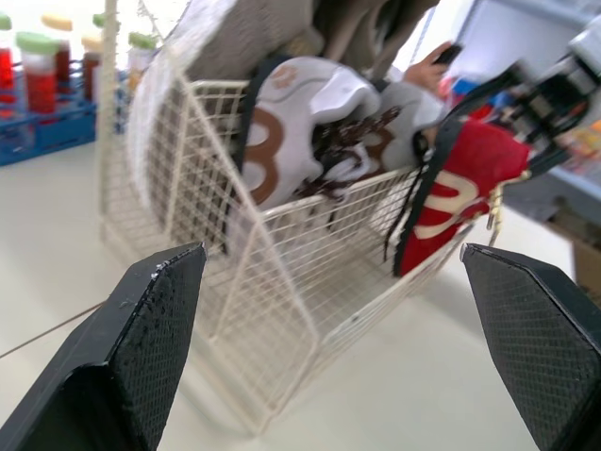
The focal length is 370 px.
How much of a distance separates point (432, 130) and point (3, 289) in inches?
13.97

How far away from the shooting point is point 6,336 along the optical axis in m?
0.244

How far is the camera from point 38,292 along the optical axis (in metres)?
0.275

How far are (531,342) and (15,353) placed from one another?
0.290m

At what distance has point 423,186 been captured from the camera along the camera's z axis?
300mm

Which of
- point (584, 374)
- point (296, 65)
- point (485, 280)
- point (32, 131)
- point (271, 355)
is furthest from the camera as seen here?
point (32, 131)

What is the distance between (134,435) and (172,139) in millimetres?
202

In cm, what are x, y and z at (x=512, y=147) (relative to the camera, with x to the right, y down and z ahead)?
(15.9, -5.8, 27.4)

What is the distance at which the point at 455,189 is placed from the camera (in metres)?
0.292

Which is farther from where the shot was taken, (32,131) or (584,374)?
(32,131)

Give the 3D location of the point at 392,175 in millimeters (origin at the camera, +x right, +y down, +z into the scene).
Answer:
(74, -41, 296)

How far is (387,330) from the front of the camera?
363 millimetres

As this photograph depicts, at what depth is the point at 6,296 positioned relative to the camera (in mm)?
264

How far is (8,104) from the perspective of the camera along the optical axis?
37.6 cm

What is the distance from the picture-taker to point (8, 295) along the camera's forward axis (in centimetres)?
26.5

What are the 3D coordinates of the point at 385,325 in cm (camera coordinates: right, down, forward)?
(8.5, 10.0, 36.8)

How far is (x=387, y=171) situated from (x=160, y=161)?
0.187m

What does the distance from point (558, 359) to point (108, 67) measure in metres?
0.275

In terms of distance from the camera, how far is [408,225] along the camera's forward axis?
1.055 feet

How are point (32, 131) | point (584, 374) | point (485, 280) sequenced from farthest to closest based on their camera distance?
point (32, 131)
point (485, 280)
point (584, 374)

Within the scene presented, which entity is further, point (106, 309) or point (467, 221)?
point (467, 221)

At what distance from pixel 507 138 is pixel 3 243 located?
40.6 cm
